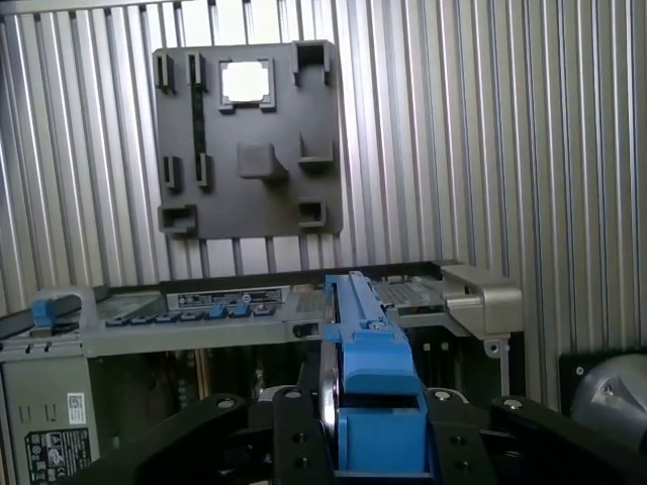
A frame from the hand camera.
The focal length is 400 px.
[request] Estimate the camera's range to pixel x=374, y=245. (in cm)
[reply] 46.5 centimeters
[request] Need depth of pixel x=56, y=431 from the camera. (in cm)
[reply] 31.1 centimeters
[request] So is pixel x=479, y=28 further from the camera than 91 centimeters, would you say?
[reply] nope
